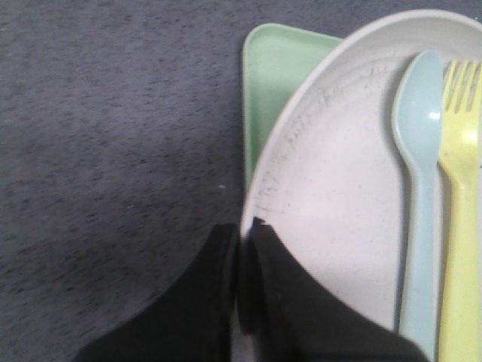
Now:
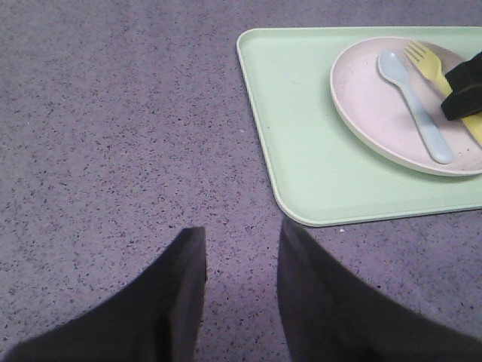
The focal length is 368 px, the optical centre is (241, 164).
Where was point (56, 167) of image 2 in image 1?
out of view
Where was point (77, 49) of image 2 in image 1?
out of view
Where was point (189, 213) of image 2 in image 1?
hidden
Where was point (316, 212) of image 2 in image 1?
hidden
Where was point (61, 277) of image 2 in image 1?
out of view
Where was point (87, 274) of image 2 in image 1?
out of view
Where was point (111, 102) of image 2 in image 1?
[43, 115]
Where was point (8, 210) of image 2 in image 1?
out of view
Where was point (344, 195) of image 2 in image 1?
hidden
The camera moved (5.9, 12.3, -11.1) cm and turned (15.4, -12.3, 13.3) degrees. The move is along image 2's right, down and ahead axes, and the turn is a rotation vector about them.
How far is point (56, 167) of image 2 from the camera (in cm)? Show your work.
Same point in image 1: out of view, so can't triangulate
Estimated depth ≈ 32.2 cm
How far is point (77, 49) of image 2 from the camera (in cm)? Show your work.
Same point in image 1: out of view, so can't triangulate
Estimated depth ≈ 41.5 cm
